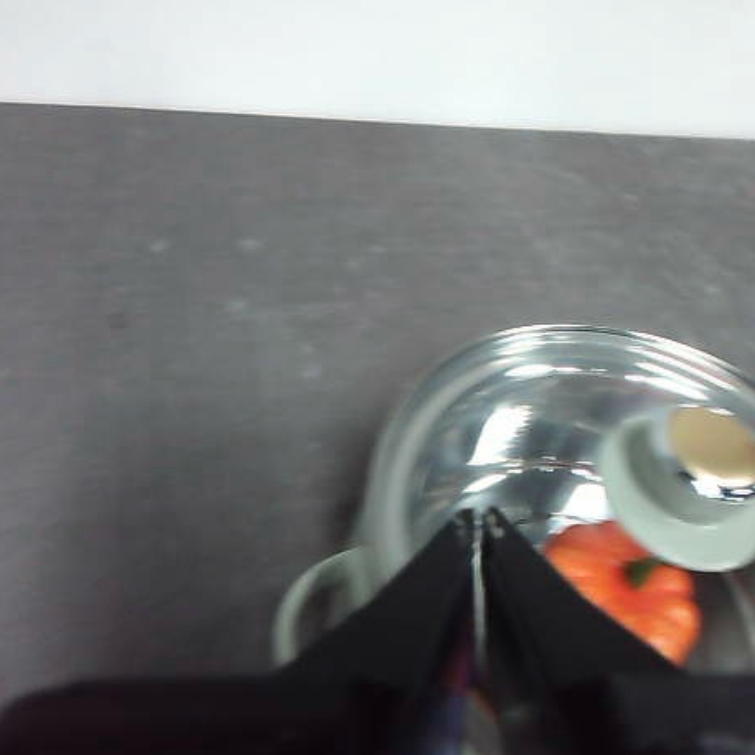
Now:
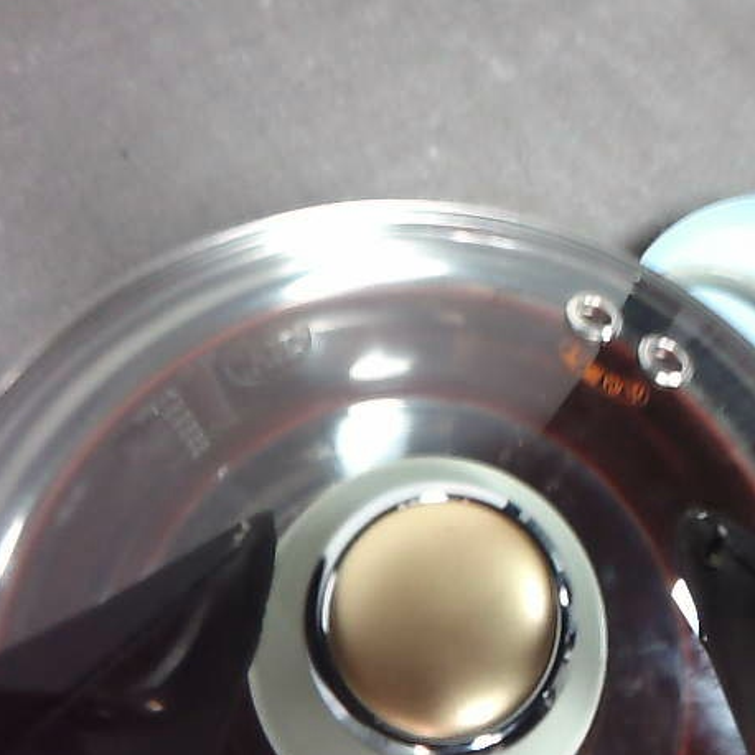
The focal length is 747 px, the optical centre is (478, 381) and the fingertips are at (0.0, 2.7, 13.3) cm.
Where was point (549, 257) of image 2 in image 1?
[752, 388]
